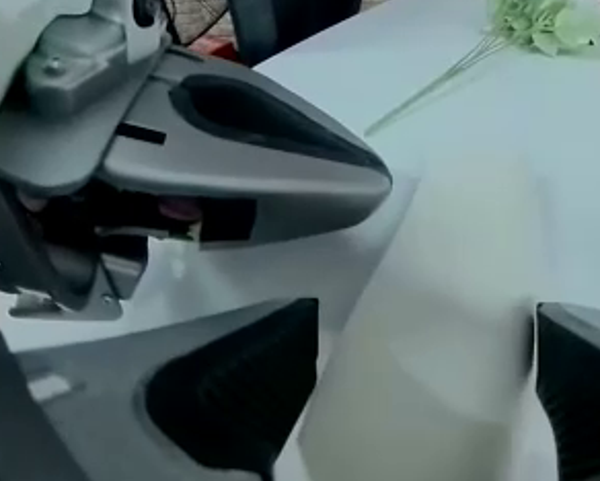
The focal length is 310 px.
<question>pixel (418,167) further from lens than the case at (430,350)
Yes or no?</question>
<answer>yes</answer>
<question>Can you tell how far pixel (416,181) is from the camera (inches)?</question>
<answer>The camera is 6.8 in from pixel (416,181).</answer>
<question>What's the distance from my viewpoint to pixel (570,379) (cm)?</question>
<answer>7.1 cm.</answer>
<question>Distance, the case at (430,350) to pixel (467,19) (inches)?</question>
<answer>Close to 16.6 in.</answer>
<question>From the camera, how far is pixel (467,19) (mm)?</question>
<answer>About 306 mm from the camera.</answer>
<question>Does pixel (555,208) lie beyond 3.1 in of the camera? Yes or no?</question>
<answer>yes</answer>
